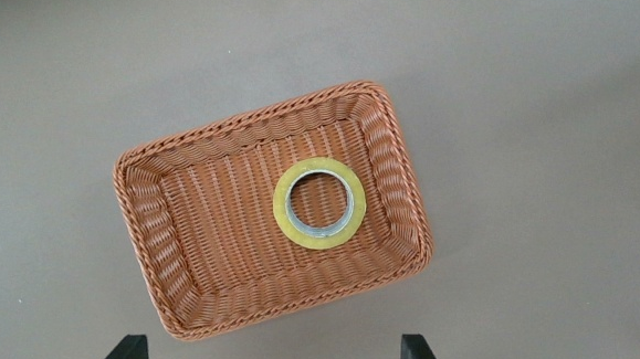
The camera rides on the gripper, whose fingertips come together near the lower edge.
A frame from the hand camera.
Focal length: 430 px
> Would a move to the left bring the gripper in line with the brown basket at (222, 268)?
yes
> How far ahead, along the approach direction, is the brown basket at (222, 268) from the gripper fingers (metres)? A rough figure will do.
0.40 metres.
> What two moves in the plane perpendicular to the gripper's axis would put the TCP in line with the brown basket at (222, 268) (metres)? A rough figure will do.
0.10 metres to the left and 0.09 metres down.
